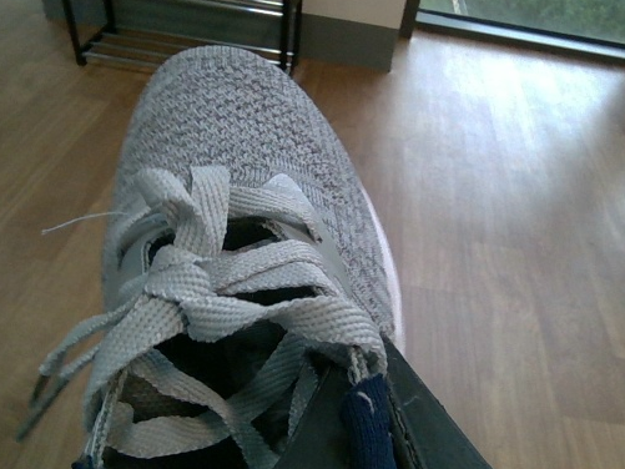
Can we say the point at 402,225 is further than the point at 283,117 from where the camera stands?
Yes

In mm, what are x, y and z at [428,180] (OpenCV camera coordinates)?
(234, -109, 996)

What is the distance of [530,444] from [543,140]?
79.9 centimetres

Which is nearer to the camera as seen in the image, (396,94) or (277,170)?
(277,170)

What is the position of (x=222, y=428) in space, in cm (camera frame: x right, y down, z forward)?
(-1.9, 4.0, 10.3)

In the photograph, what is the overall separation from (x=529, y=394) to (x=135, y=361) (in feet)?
2.240

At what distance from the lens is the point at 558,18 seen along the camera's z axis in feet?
5.034

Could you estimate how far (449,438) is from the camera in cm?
6.7

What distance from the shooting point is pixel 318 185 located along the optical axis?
0.147 m

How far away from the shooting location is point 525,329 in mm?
743

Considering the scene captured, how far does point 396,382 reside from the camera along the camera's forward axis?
7.7 cm

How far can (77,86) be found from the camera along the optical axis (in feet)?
3.632

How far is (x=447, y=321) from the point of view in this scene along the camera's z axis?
0.736m

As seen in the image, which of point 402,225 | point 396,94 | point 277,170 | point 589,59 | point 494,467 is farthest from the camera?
point 589,59

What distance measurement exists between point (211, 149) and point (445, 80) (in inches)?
52.47

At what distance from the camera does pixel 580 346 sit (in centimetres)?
73.2

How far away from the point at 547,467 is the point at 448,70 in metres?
1.112

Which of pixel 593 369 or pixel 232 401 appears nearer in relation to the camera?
pixel 232 401

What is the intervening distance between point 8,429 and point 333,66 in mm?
1091

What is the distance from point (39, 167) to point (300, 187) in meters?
0.903

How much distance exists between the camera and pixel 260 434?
10.4 centimetres

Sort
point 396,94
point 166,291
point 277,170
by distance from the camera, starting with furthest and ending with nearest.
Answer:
point 396,94 → point 277,170 → point 166,291

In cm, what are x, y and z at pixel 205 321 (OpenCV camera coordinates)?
(-1.8, 1.5, 8.4)
